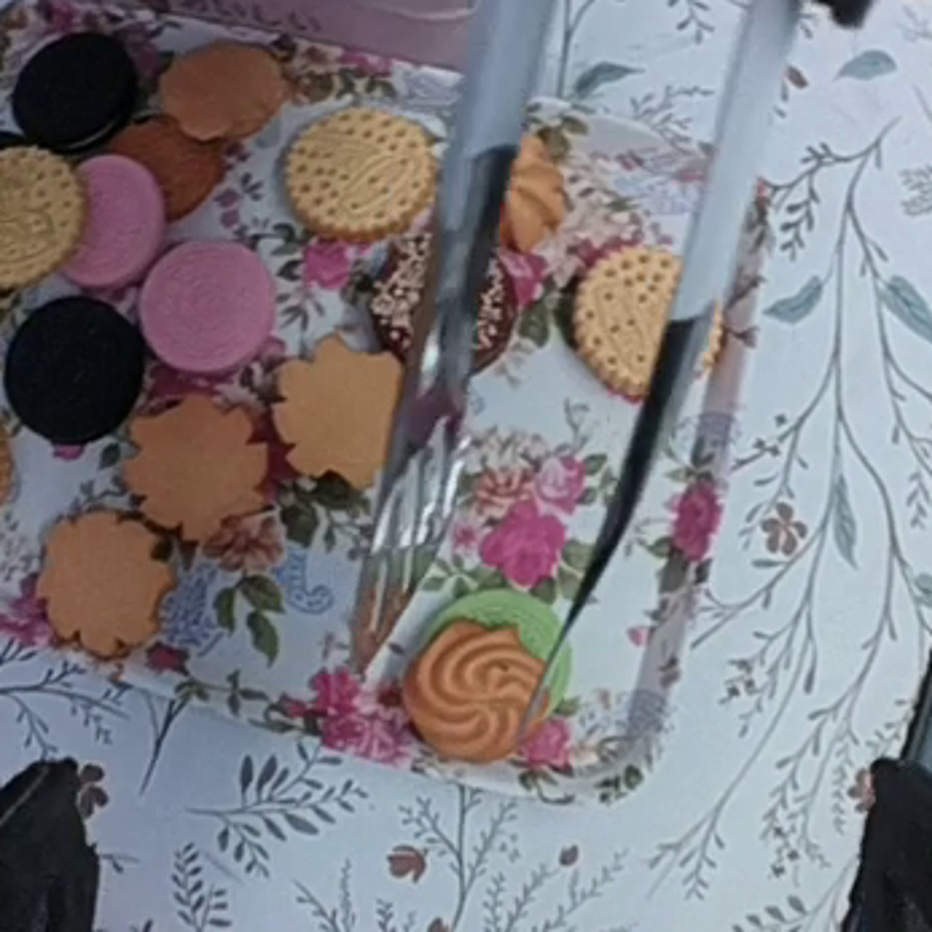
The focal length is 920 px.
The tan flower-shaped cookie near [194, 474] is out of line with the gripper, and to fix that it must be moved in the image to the right.
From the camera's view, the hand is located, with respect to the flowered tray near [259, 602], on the right.
